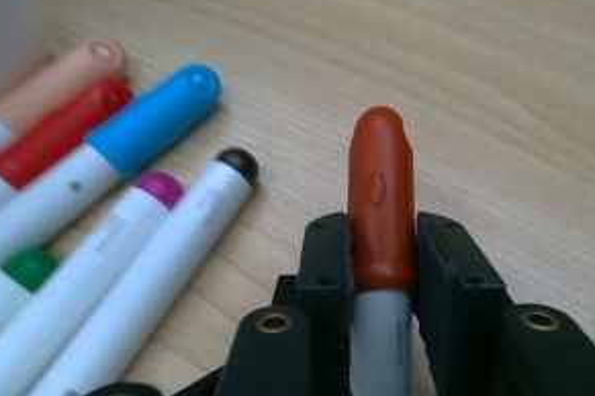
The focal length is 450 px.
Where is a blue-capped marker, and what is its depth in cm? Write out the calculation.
Location: (148, 127)
Edge pixels: (43, 175), (74, 218)
Size in pixels = √((74 - 43)² + (218 - 175)²) = 53 px
Actual size ≈ 1.5 cm
Depth = focal length · actual size / size in pixels = 450 · 1.5 / 53 = 12.7 cm
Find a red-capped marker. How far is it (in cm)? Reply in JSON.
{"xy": [15, 164], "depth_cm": 12.9}
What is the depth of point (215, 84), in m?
0.149
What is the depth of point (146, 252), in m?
0.118
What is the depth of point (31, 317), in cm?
10.8
